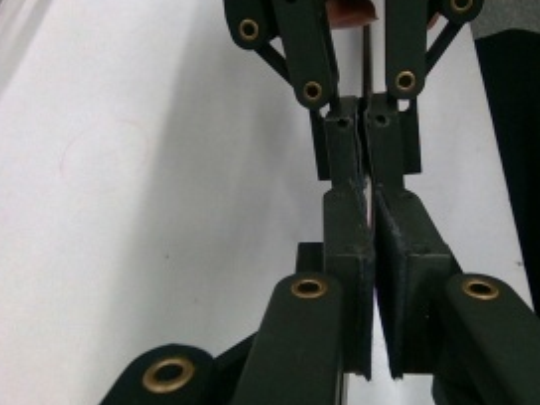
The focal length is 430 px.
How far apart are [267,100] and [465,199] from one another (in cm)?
9.7

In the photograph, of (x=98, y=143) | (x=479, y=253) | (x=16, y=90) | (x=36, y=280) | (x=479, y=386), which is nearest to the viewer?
(x=479, y=386)

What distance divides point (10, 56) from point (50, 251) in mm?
123

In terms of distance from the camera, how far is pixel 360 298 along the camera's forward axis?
0.075m

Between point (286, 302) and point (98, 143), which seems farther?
point (98, 143)

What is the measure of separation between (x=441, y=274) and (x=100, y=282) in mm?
137

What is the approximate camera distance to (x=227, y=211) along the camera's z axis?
0.175m

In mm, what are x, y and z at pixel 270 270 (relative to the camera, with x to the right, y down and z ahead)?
(1, 25, 160)

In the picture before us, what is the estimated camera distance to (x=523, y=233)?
0.221 meters

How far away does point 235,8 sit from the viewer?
9.6 centimetres

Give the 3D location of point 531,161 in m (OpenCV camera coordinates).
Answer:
(0.150, -0.023, 0.229)

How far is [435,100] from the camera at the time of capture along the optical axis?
0.589 ft

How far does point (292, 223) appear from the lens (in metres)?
0.167

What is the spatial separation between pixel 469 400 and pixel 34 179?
0.195 meters

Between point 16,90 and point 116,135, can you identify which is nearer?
point 116,135

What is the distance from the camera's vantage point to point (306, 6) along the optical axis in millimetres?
93

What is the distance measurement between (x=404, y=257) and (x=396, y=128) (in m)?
0.038

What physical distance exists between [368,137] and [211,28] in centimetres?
15.4

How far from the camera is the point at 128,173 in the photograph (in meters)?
0.193

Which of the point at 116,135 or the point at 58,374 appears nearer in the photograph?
the point at 58,374

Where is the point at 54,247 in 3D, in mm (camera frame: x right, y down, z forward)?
(-84, 17, 183)

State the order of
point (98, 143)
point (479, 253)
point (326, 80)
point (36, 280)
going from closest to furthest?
point (326, 80)
point (479, 253)
point (36, 280)
point (98, 143)

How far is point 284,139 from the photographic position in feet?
0.609
